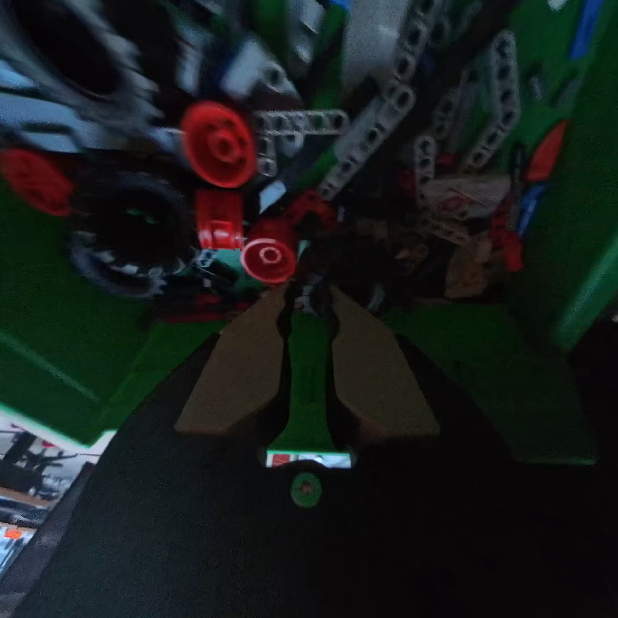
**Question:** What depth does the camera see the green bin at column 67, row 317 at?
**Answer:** about 0.151 meters

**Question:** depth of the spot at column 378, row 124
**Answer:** about 0.105 meters

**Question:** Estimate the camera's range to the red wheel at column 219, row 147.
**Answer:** about 0.114 meters

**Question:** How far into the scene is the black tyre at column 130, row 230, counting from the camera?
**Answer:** about 0.133 meters

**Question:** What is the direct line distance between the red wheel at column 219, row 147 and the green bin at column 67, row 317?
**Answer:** about 0.132 meters

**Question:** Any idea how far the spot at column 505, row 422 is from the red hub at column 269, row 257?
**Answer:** about 0.143 meters

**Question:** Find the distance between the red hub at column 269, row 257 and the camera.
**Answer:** about 0.134 meters

